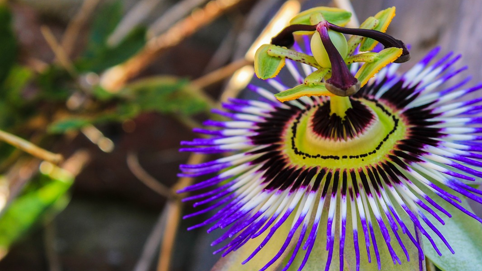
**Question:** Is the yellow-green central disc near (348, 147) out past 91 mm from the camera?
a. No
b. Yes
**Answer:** b

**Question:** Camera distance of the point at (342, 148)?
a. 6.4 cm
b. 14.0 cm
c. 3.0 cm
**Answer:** b

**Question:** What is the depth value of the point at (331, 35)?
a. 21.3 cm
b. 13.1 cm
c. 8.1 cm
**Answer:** b

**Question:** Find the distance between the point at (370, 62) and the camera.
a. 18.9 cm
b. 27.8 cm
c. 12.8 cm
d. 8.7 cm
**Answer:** c

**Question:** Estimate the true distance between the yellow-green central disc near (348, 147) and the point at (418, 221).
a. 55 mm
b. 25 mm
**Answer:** b

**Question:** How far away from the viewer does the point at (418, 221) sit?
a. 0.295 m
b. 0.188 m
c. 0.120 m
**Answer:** c

